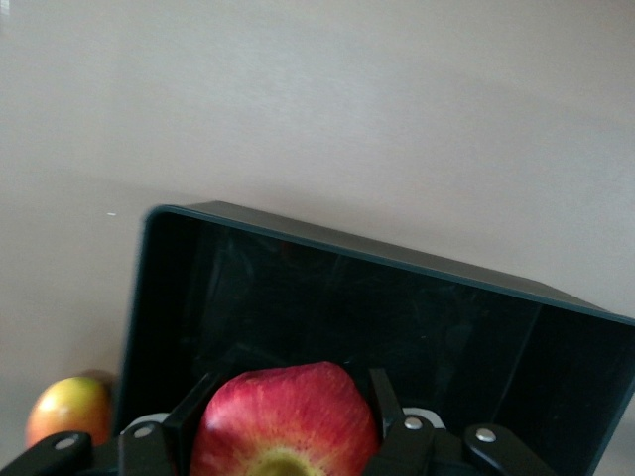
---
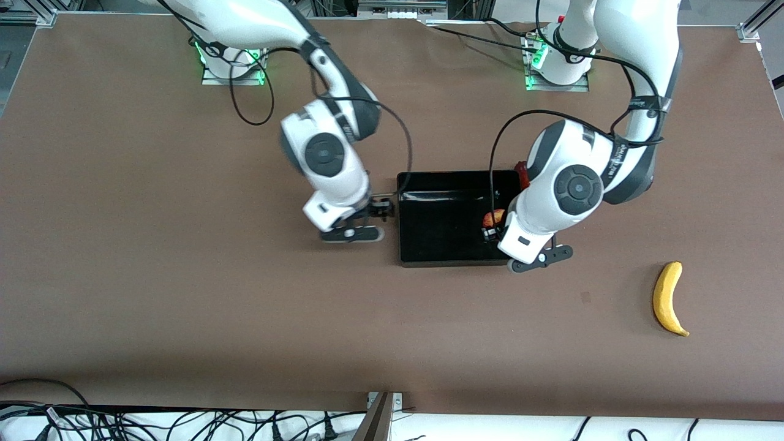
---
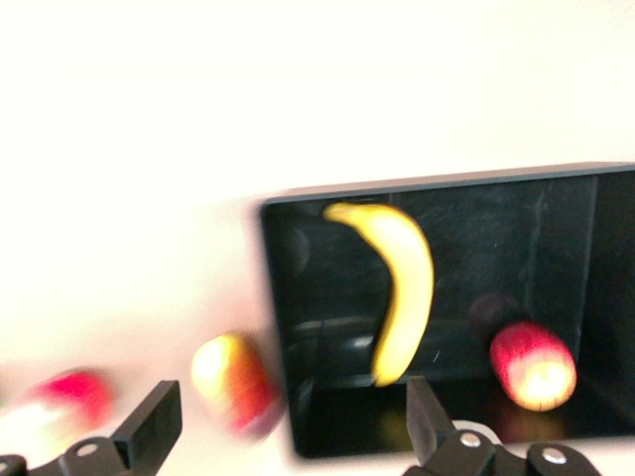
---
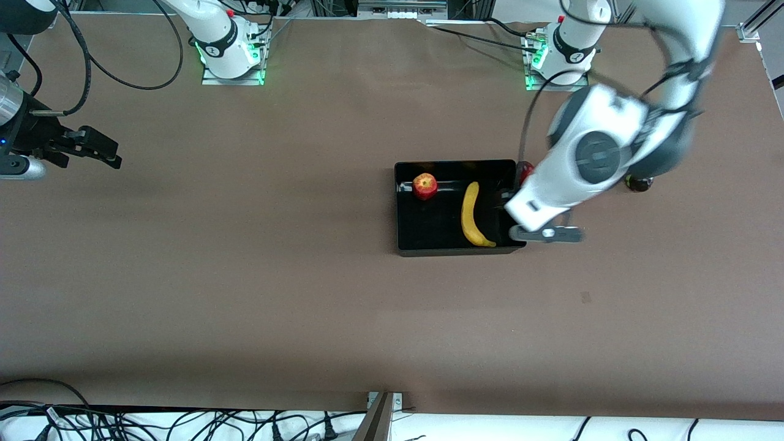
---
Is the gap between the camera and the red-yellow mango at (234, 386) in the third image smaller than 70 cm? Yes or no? yes
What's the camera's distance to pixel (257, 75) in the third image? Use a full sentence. The distance from the camera to pixel (257, 75) in the third image comes out to 34.1 cm.
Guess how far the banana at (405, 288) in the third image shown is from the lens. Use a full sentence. The banana at (405, 288) in the third image shown has a depth from the camera of 35.6 cm.
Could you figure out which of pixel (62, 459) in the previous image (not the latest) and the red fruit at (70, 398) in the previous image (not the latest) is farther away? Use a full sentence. Checking pixel (62, 459) in the previous image (not the latest) against the red fruit at (70, 398) in the previous image (not the latest), the farther from the camera turns out to be the red fruit at (70, 398) in the previous image (not the latest).
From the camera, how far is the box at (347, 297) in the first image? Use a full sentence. The distance from the camera to the box at (347, 297) in the first image comes out to 33.1 cm.
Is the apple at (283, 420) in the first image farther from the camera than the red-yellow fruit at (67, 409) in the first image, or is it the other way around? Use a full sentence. Looking at the apple at (283, 420) in the first image and the red-yellow fruit at (67, 409) in the first image, the one further back is the red-yellow fruit.
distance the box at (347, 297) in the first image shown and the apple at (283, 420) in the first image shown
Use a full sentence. Going straight from the box at (347, 297) in the first image shown to the apple at (283, 420) in the first image shown covers 21.4 cm.
